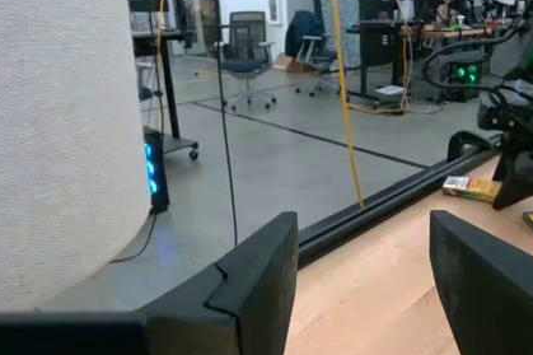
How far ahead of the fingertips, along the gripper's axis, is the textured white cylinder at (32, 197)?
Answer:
2.2 cm.
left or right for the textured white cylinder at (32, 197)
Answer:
Left.
